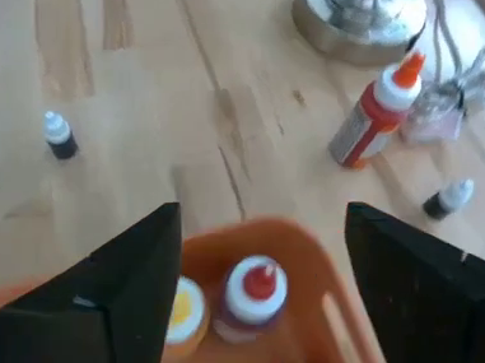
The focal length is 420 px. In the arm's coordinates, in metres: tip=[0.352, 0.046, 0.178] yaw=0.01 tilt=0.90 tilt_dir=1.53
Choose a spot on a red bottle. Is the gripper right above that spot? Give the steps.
Red bottle: at (381, 110)
Going straight down, the gripper lands at: (245, 298)
Gap right in the picture ≈ 0.095 m
Gap up in the picture ≈ 0.128 m
Picture right, in the arm's axes = (cos(yaw), sin(yaw)) = (cos(0.01), sin(0.01)) = (1.000, 0.010)
Picture up, in the arm's axes = (-sin(yaw), cos(yaw)) = (-0.010, 1.000)
Move = gap right × picture right + gap up × picture up = 0.095 × (1.000, 0.010) + 0.128 × (-0.010, 1.000) = (0.094, 0.129) m
Target = tip + move = (0.352, 0.046) + (0.094, 0.129) = (0.446, 0.175) m
Length of the move = √(0.094² + 0.129²) = 0.160 m
Lined up (within 0.02 m)? 0.160 ≥ 0.02, so no
